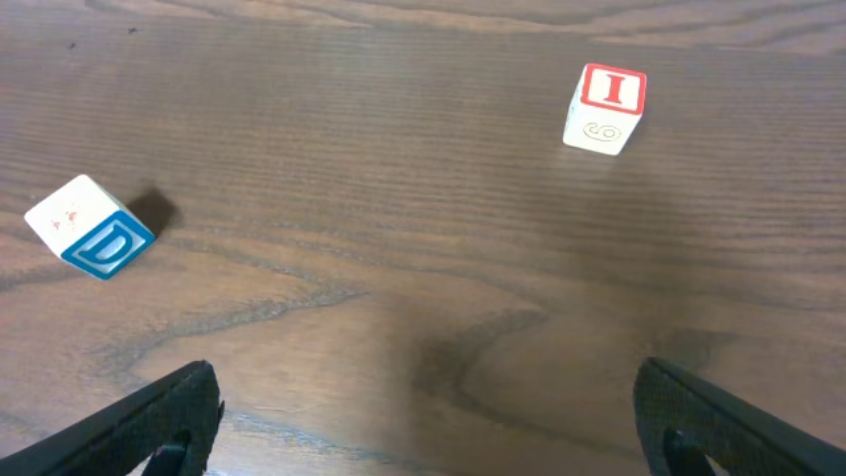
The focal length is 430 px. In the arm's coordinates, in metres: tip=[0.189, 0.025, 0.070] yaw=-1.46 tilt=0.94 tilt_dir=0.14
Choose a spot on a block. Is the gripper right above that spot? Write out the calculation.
Block: pixel (86, 226)
Going straight down, the gripper lands at: (426, 428)
Gap right in the image ≈ -0.144 m
Gap up in the image ≈ 0.074 m
Image right, in the arm's axes = (cos(yaw), sin(yaw)) = (cos(-1.46), sin(-1.46)) = (0.111, -0.994)
Image up, in the arm's axes = (-sin(yaw), cos(yaw)) = (0.994, 0.111)
Move = gap right × image right + gap up × image up = -0.144 × (0.111, -0.994) + 0.074 × (0.994, 0.111) = (0.058, 0.151) m
New position = tip + move = (0.189, 0.025) + (0.058, 0.151) = (0.247, 0.176) m
Distance to move = √(0.058² + 0.151²) = 0.162 m
Lined up (within 0.02 m)? 0.162 ≥ 0.02, so no
